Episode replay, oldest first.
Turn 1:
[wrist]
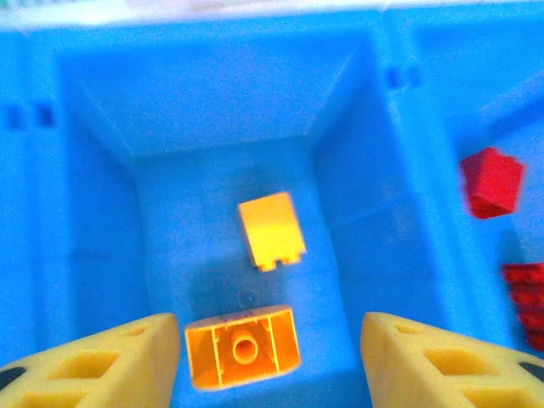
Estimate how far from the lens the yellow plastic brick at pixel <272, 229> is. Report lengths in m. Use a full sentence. The depth of the yellow plastic brick at pixel <272, 229> is 0.200 metres.
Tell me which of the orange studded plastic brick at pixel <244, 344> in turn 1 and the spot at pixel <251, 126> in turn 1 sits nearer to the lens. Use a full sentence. Of the orange studded plastic brick at pixel <244, 344> in turn 1 and the spot at pixel <251, 126> in turn 1, the one in front from the camera's view is the orange studded plastic brick at pixel <244, 344> in turn 1.
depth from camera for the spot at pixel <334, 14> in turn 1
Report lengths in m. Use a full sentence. The distance from the camera to the spot at pixel <334, 14> in turn 1 comes out to 0.147 metres.
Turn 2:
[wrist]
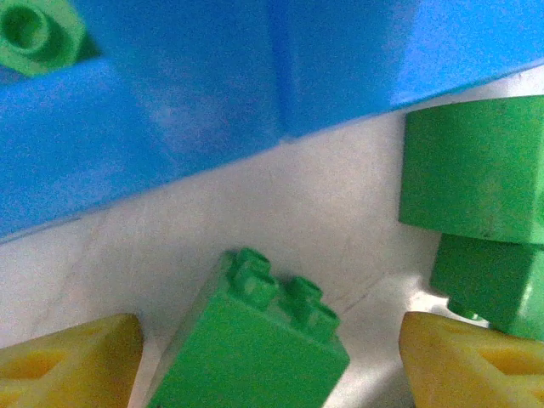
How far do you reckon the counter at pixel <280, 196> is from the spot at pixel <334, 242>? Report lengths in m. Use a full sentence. The distance separating the counter at pixel <280, 196> and the spot at pixel <334, 242> is roughly 0.021 metres.
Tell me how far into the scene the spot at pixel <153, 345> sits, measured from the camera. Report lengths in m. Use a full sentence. Judging by eye, the spot at pixel <153, 345> is 0.096 metres from the camera.
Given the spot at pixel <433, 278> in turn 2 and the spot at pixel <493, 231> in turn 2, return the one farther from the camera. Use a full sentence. Ranking the spot at pixel <433, 278> in turn 2 and the spot at pixel <493, 231> in turn 2 by depth, the farther comes out as the spot at pixel <433, 278> in turn 2.
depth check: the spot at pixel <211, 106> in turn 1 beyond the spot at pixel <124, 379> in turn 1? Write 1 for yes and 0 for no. 1
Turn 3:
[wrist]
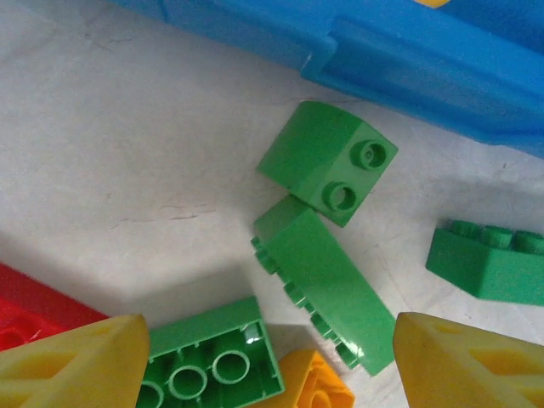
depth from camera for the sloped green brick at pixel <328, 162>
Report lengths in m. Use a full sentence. The sloped green brick at pixel <328, 162> is at a depth of 0.105 metres.
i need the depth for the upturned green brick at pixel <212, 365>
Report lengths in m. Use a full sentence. Measured from the camera, the upturned green brick at pixel <212, 365> is 0.116 metres away.
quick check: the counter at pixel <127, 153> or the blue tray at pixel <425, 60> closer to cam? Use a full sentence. Between the counter at pixel <127, 153> and the blue tray at pixel <425, 60>, the one more in the foreground is the blue tray.
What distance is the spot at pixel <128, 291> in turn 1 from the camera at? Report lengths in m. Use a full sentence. From the lens, the spot at pixel <128, 291> in turn 1 is about 0.172 metres away.
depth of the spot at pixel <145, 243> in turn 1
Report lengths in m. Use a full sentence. The z-distance from the camera to the spot at pixel <145, 243> in turn 1 is 0.220 metres.
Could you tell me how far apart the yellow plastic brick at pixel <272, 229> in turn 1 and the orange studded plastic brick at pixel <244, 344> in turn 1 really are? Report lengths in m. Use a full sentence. The actual distance between the yellow plastic brick at pixel <272, 229> in turn 1 and the orange studded plastic brick at pixel <244, 344> in turn 1 is close to 0.066 metres.
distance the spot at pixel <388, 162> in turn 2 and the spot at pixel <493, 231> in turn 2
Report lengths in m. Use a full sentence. The straight-line distance between the spot at pixel <388, 162> in turn 2 and the spot at pixel <493, 231> in turn 2 is 0.032 metres.
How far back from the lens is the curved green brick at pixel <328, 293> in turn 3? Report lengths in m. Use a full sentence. Judging by eye, the curved green brick at pixel <328, 293> in turn 3 is 0.108 metres from the camera.
